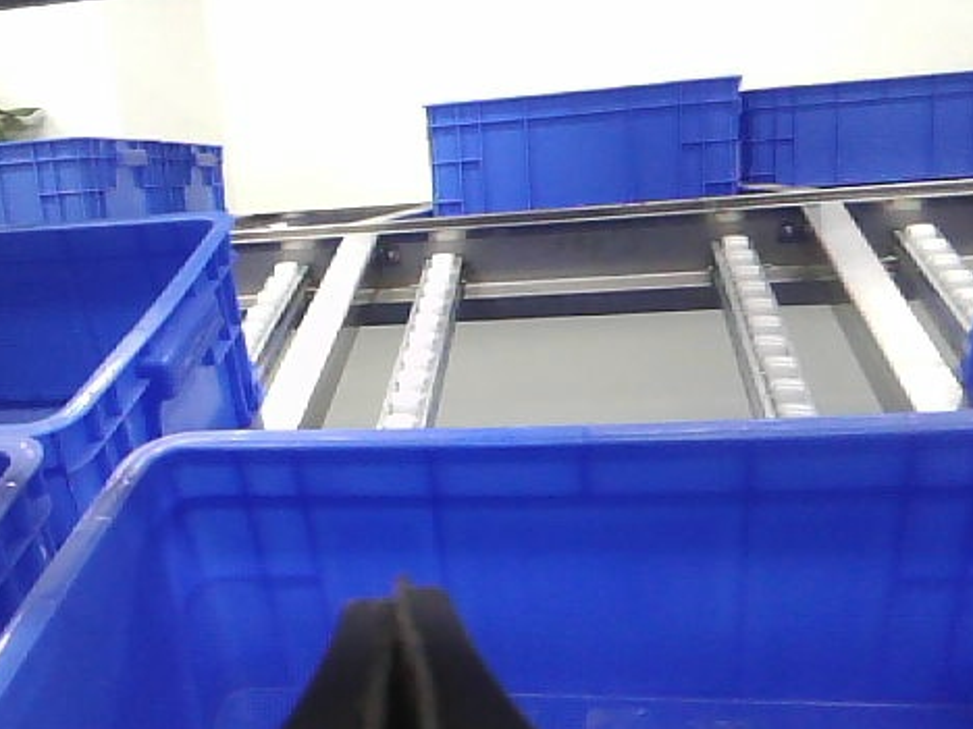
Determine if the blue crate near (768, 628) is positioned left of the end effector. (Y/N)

N

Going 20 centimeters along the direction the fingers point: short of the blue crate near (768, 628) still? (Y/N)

Y

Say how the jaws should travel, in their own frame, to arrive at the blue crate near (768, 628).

right: 18.0 centimeters, down: 20.5 centimeters and forward: 32.1 centimeters

